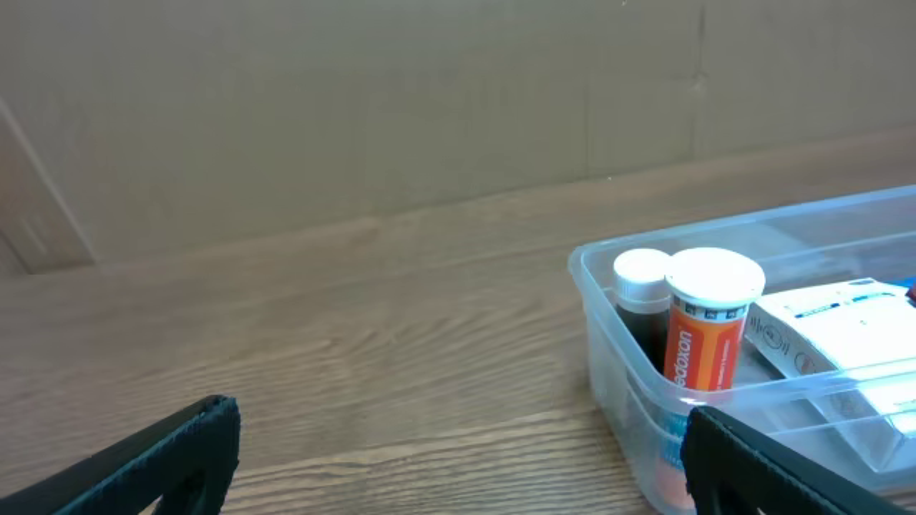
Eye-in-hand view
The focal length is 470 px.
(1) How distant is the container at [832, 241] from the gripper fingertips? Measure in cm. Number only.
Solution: 31.8
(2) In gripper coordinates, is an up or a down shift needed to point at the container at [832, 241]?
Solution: down
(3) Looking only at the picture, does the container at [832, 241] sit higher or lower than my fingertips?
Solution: higher
